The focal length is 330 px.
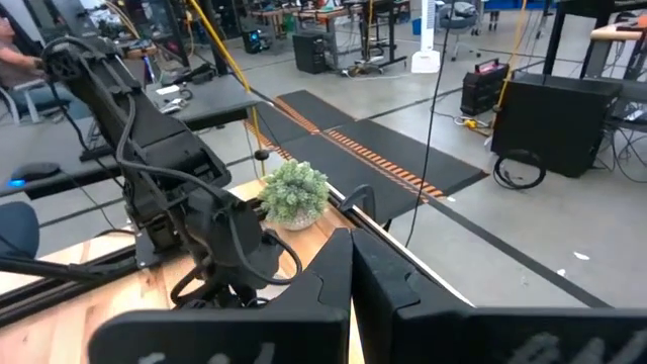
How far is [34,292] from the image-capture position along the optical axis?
2.036 feet

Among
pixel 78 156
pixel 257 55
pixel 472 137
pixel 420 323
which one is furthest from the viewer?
pixel 257 55

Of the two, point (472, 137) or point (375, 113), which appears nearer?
point (472, 137)

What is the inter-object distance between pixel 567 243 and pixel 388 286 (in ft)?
6.737

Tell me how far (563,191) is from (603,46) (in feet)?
3.129

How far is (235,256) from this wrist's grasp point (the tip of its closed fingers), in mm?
264

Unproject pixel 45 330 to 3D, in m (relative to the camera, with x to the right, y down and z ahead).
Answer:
(-0.476, 0.253, 0.559)

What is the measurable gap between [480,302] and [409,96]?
2.731 m

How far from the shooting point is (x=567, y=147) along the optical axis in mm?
2017

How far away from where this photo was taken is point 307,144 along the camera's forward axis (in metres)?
2.949

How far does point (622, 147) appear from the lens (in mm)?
2328

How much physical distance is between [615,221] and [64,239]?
3328mm

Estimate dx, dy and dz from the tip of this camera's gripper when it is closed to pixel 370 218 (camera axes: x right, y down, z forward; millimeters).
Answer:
(99, 58, 608)

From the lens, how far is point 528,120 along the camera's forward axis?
2.108 metres

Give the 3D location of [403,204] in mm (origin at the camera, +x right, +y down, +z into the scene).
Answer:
(530, 131, 2071)

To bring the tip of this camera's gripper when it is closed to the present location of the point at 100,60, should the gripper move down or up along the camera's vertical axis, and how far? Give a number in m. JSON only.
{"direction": "up", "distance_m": 0.171}

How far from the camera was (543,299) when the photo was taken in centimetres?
142.0

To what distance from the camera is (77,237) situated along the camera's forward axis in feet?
6.979

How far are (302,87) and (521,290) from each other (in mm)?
3628

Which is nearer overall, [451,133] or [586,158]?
[586,158]

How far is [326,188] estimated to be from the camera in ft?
2.211

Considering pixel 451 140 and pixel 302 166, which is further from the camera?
pixel 451 140

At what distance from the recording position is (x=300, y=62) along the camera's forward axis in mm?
5038

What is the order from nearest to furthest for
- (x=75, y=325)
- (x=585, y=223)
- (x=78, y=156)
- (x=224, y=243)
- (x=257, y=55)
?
(x=224, y=243) < (x=75, y=325) < (x=78, y=156) < (x=585, y=223) < (x=257, y=55)

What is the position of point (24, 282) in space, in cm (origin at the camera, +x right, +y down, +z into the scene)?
(-59.5, 19.8, 64.9)

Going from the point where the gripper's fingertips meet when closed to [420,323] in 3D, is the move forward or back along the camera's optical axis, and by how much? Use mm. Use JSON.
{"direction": "back", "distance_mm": 57}

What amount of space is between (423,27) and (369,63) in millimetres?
829
